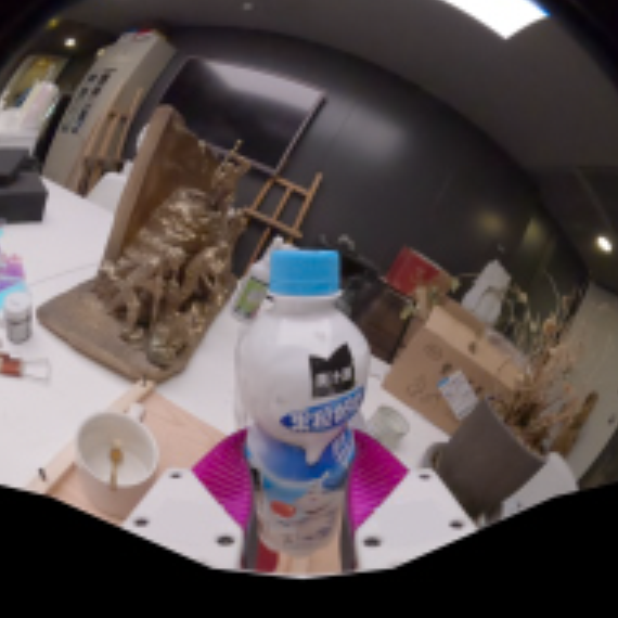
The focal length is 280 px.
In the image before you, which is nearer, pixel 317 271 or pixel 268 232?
pixel 317 271

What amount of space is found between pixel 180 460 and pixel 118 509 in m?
0.125

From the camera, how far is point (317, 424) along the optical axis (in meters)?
0.092

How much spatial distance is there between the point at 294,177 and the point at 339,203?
43.6 centimetres

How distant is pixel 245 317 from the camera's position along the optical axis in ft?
2.303

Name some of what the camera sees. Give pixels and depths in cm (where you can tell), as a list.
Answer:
- white table [21, 414]
- white plastic bottle [304, 414]: 9.0 cm
- small white cup [115, 450]: 22.5 cm
- wooden model structure [174, 235]: 47.2 cm

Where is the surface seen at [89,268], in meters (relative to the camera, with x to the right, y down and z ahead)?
(-0.527, -0.105, 0.526)

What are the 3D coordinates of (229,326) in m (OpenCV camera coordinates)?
(-0.189, 0.041, 0.655)

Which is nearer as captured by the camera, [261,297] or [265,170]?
[261,297]

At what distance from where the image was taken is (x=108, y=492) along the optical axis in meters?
0.151

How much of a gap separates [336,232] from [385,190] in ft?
1.844

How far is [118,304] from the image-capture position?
399mm

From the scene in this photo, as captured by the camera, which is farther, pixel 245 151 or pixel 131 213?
pixel 245 151

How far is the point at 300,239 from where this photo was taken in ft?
7.541

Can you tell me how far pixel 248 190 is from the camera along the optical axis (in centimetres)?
220.4

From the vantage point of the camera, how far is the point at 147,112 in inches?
78.64

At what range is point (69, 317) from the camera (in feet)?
1.087

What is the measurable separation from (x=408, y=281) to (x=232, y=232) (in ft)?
4.916
